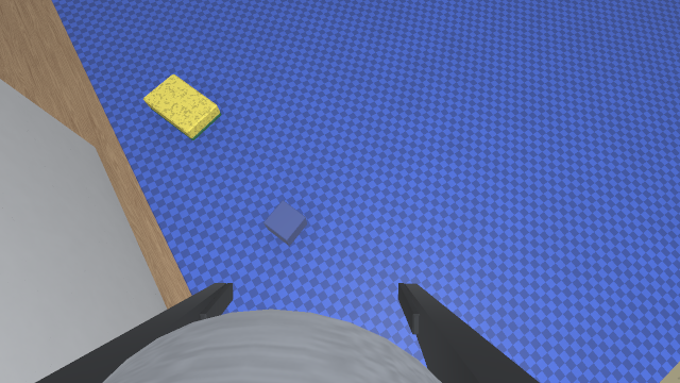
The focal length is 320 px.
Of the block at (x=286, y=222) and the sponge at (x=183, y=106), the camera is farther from the sponge.
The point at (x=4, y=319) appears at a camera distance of 0.58 metres.
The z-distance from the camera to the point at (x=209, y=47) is 0.58 metres.
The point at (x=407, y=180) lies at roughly 0.51 metres from the camera.
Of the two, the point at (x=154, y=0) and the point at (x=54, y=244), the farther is the point at (x=54, y=244).
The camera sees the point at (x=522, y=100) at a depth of 0.58 metres.
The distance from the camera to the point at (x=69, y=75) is 1.56 metres.
